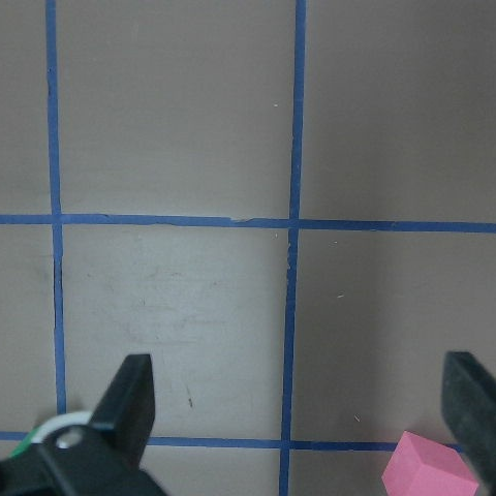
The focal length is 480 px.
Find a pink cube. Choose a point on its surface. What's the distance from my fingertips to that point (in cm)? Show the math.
Where the fingertips would meet: at (297, 363), depth ≈ 15.9 cm
Pink cube: at (425, 467), depth ≈ 44.8 cm
Ahead = object depth − fingertip depth = 44.8 − 15.9 = 28.9 cm
Right of the fingertips ≈ 14.0 cm
Down from the fingertips ≈ 16.7 cm
Distance = √(ahead² + right² + down²) = √(28.9² + 14.0² + 16.7²) = 36.2 cm
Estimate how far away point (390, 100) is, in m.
0.464
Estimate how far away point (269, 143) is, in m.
0.470
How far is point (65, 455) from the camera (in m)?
0.094
